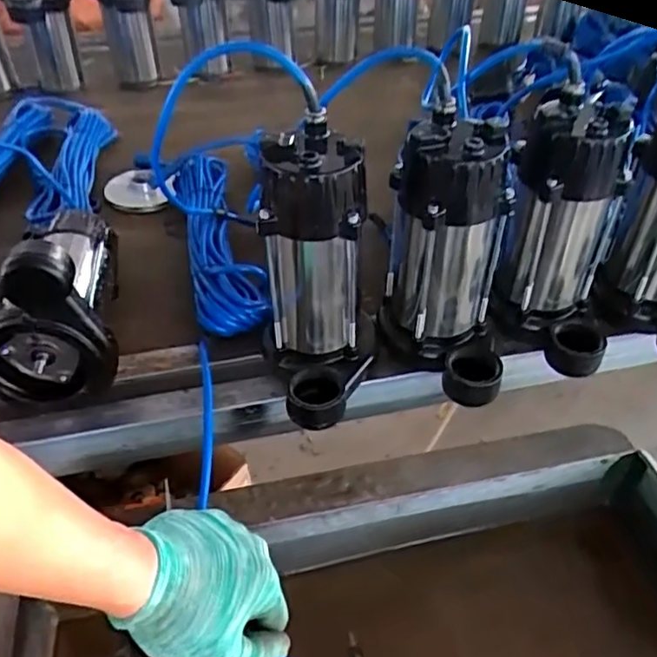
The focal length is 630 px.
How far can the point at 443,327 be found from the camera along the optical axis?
64.9cm

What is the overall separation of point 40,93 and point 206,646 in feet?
3.664

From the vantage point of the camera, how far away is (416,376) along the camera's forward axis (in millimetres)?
662

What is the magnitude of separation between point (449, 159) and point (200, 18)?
0.988m

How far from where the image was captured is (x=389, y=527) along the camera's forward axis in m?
0.589

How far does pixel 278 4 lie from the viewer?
1191 millimetres

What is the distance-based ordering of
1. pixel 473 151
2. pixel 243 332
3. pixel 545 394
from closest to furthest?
1. pixel 473 151
2. pixel 243 332
3. pixel 545 394

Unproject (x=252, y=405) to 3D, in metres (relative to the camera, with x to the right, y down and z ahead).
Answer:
(-0.077, 0.078, 0.633)

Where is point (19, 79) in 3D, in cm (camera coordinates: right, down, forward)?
(-59.7, -48.1, 123.5)

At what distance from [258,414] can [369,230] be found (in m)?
0.352

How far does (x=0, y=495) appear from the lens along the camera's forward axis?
0.962 ft

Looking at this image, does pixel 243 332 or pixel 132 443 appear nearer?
pixel 132 443

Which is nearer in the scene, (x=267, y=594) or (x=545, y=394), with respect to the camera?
(x=267, y=594)

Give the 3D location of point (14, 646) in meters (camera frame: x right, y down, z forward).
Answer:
(-0.243, 0.246, 0.488)

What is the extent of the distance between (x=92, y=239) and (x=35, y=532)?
0.473 m

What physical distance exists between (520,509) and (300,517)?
0.742 ft

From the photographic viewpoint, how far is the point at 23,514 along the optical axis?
30.7 centimetres

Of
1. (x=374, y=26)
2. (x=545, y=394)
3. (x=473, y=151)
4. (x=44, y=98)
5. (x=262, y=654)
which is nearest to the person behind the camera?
(x=262, y=654)

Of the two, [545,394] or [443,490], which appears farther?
[545,394]

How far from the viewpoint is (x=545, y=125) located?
0.561 metres

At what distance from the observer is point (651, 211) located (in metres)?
0.652

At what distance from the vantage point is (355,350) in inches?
25.04

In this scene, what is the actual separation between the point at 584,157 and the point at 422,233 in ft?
0.511
